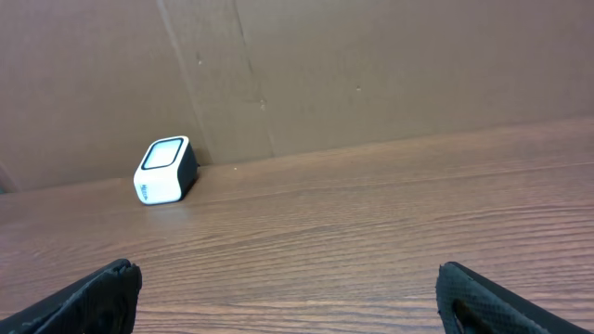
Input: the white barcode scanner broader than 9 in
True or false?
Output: False.
